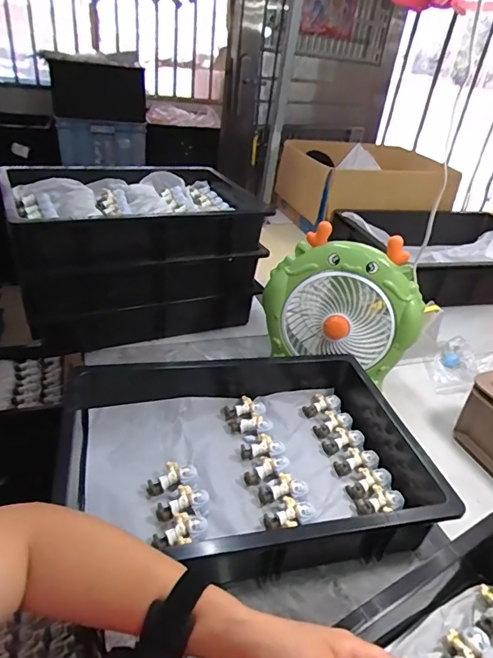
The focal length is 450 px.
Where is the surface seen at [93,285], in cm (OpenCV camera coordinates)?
(-27.8, -7.9, 81.8)

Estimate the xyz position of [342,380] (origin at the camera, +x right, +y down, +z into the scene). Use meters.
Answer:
(0.168, 0.091, 0.794)

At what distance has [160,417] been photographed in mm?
707

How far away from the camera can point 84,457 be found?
644 millimetres

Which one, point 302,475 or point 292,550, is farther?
point 302,475

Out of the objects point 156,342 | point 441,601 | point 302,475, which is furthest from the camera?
point 156,342

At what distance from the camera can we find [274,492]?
0.590m

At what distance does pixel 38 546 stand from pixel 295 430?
1.437 ft

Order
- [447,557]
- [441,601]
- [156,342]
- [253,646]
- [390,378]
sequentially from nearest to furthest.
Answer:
[253,646]
[447,557]
[441,601]
[390,378]
[156,342]

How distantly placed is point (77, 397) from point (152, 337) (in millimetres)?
290

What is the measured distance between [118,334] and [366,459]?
0.535 m

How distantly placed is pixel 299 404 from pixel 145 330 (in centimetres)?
36.2

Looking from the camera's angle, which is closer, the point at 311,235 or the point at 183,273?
the point at 311,235

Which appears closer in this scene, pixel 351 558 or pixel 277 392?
pixel 351 558

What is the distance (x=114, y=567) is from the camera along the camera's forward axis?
0.355 m

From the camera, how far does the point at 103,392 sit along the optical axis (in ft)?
2.262

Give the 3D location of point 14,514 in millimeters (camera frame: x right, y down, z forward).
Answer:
(-193, 154, 374)

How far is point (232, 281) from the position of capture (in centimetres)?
93.1

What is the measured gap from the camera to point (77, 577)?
350 mm

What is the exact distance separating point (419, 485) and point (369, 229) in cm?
97.7

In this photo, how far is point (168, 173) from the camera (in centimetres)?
120.2

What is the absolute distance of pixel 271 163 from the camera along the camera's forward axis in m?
2.169

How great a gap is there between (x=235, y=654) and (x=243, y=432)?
0.378m
